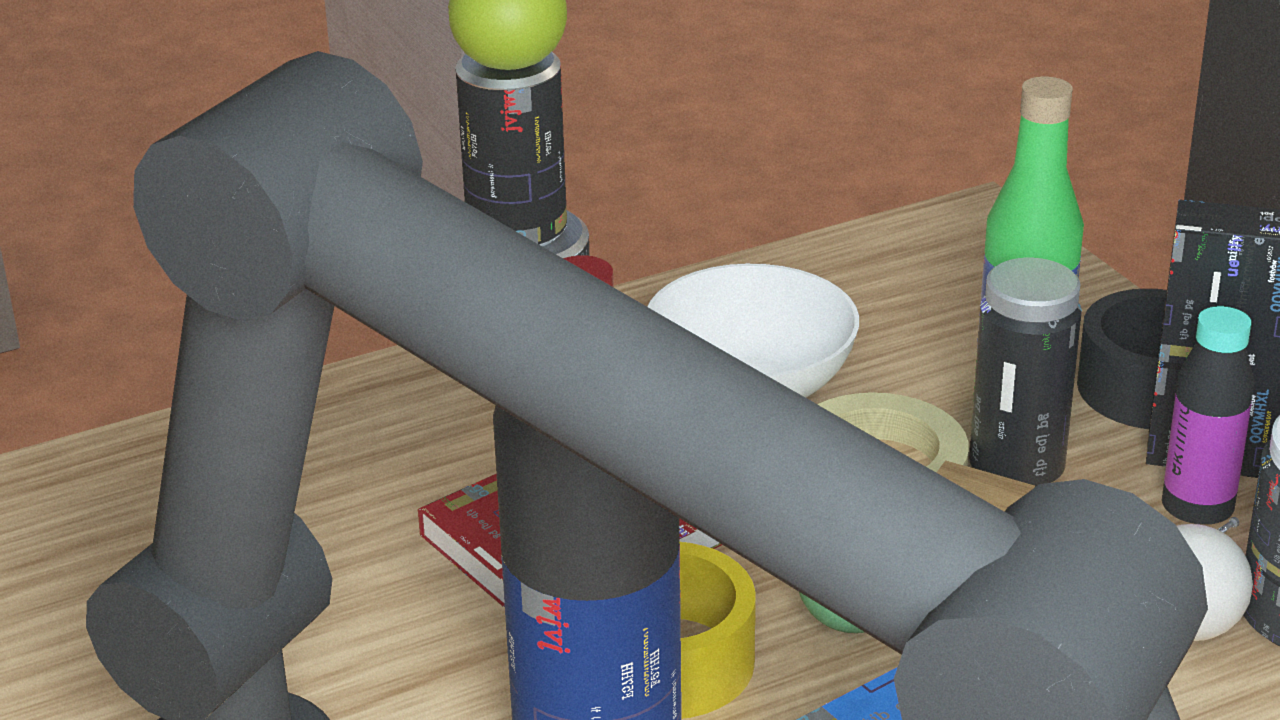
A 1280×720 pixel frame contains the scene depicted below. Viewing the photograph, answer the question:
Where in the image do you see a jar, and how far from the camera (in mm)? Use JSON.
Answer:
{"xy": [1025, 370], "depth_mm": 1345}

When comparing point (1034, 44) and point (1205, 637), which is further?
point (1034, 44)

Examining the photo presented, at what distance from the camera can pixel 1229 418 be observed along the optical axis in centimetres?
132.6

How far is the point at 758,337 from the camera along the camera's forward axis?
153.7cm

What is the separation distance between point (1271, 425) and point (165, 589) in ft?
2.287

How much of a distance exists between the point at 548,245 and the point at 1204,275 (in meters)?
0.414

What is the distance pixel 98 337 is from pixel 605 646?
218.3 cm

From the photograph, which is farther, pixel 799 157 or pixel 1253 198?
pixel 799 157

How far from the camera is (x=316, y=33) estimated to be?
3.974 m

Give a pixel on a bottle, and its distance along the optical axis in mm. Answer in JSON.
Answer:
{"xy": [1210, 420], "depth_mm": 1327}

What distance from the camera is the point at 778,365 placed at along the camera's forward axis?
1518mm

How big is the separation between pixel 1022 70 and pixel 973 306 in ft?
7.536

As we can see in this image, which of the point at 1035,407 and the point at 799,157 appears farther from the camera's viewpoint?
the point at 799,157

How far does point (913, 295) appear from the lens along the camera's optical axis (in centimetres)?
159.9

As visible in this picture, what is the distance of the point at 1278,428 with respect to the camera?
1233 millimetres

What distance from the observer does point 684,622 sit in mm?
1298

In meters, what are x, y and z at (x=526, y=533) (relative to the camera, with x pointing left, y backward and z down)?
(0.054, -1.063, 0.082)

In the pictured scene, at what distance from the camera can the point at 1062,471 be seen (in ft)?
4.602

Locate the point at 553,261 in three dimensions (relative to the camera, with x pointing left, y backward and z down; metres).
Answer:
(0.034, -0.876, -0.038)
